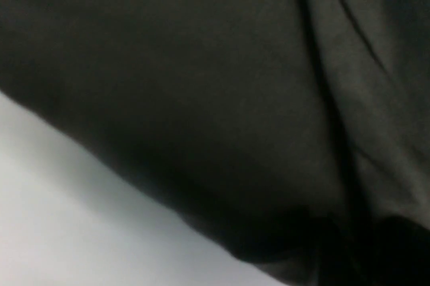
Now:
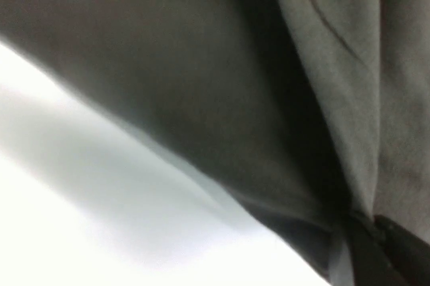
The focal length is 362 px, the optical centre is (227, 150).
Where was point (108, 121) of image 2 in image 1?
[133, 195]
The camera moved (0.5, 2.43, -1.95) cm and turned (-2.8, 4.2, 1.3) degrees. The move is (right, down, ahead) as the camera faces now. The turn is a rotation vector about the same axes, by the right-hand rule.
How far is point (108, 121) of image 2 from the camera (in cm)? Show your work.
Same point in image 1: (133, 195)
Lens distortion: small
Corrected for the turn = (133, 195) rotated by (2.8, -4.2, -1.3) degrees = (106, 180)
Disparity in y = 180 - 121 = 59 px
Pixels from centre = 180 - 150 = 30 px
Depth = (focal length * move down - pixels from centre * move ahead) / disparity = (362 * 2.43 - 30 * (-1.95)) / 59 = (879.66 - (-58.5)) / 59 = 938.16 / 59 = 15.9 cm
